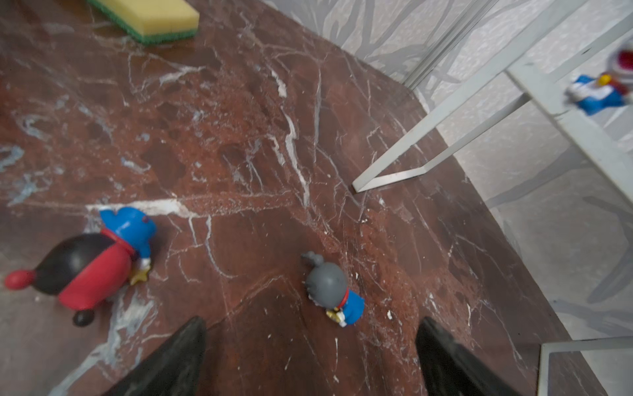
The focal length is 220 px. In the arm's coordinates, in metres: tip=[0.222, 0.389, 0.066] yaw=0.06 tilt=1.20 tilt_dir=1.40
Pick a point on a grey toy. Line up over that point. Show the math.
Grey toy: at (329, 288)
Spot straight below the gripper: (258, 345)
Error right in the image ≈ 0.036 m
Error up in the image ≈ 0.029 m
Image right, in the arm's axes = (cos(yaw), sin(yaw)) = (cos(0.06), sin(0.06)) = (0.998, 0.060)
Image up, in the arm's axes = (-sin(yaw), cos(yaw)) = (-0.060, 0.998)
Move = error right × image right + error up × image up = 0.036 × (0.998, 0.060) + 0.029 × (-0.060, 0.998) = (0.034, 0.031) m
New position = tip + move = (0.222, 0.389) + (0.034, 0.031) = (0.256, 0.420) m
Length of the move = √(0.034² + 0.031²) = 0.046 m
Lined up already (within 0.02 m)? 0.046 ≥ 0.02, so no
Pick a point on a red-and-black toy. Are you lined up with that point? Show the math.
Red-and-black toy: at (92, 271)
Spot straight below the gripper: (258, 345)
Error right in the image ≈ -0.084 m
Error up in the image ≈ 0.017 m
Image right, in the arm's axes = (cos(yaw), sin(yaw)) = (cos(0.06), sin(0.06)) = (0.998, 0.060)
Image up, in the arm's axes = (-sin(yaw), cos(yaw)) = (-0.060, 0.998)
Move = error right × image right + error up × image up = -0.084 × (0.998, 0.060) + 0.017 × (-0.060, 0.998) = (-0.085, 0.012) m
New position = tip + move = (0.222, 0.389) + (-0.085, 0.012) = (0.137, 0.401) m
Length of the move = √((-0.085)² + 0.012²) = 0.086 m
Lined up (within 0.02 m)? 0.086 ≥ 0.02, so no
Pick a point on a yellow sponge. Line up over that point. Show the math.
Yellow sponge: at (151, 16)
Spot straight below the gripper: (258, 345)
Error right in the image ≈ -0.136 m
Error up in the image ≈ 0.216 m
Image right, in the arm's axes = (cos(yaw), sin(yaw)) = (cos(0.06), sin(0.06)) = (0.998, 0.060)
Image up, in the arm's axes = (-sin(yaw), cos(yaw)) = (-0.060, 0.998)
Move = error right × image right + error up × image up = -0.136 × (0.998, 0.060) + 0.216 × (-0.060, 0.998) = (-0.149, 0.207) m
New position = tip + move = (0.222, 0.389) + (-0.149, 0.207) = (0.073, 0.596) m
Length of the move = √((-0.149)² + 0.207²) = 0.255 m
Lined up already (within 0.02 m)? 0.255 ≥ 0.02, so no
